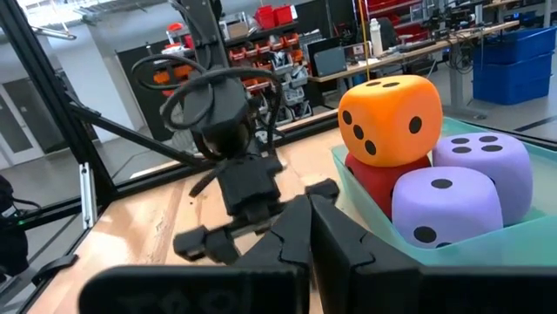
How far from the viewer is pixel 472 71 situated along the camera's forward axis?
2822 mm

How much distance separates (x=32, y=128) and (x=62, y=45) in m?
1.374

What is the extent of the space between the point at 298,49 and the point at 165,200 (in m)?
1.873

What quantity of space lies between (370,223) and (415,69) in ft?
12.927

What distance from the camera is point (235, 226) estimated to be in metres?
0.303

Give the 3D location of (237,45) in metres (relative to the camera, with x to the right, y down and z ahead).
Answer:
(-0.321, -0.839, 2.111)

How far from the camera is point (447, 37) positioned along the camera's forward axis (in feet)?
7.552

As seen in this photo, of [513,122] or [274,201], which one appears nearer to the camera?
[274,201]

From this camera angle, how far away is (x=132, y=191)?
0.672 m

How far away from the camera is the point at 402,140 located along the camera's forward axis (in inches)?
10.39

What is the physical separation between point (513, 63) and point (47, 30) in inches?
223.26

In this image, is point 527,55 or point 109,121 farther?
point 527,55

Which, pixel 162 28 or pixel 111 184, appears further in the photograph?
pixel 162 28

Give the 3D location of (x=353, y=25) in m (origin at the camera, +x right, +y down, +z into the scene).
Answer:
(0.938, -1.680, 3.579)

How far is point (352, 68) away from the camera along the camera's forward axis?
218.6 centimetres

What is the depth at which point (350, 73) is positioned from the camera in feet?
7.019

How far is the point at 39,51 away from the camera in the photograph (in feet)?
1.821

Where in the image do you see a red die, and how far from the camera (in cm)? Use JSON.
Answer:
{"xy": [379, 183], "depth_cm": 28.8}

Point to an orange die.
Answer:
(389, 118)
